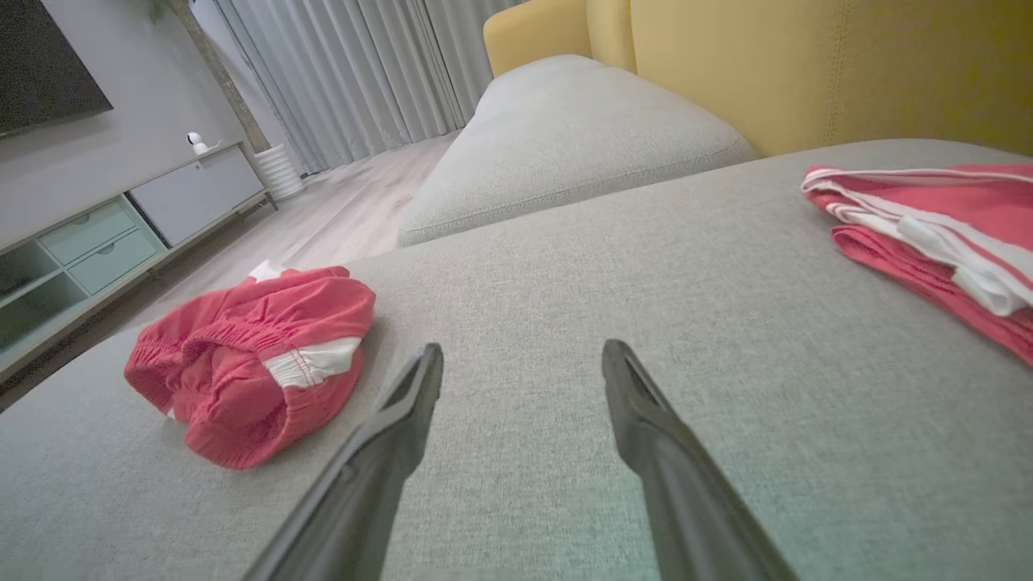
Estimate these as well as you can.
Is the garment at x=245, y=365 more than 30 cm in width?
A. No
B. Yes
A. No
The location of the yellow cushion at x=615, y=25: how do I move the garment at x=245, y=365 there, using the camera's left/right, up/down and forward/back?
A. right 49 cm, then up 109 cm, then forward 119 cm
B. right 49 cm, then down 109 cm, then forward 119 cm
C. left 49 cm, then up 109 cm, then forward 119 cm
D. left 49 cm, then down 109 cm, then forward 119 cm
A. right 49 cm, then up 109 cm, then forward 119 cm
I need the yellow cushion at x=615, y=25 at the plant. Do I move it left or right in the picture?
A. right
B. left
B. left
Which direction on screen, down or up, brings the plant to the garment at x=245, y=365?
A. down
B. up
A. down
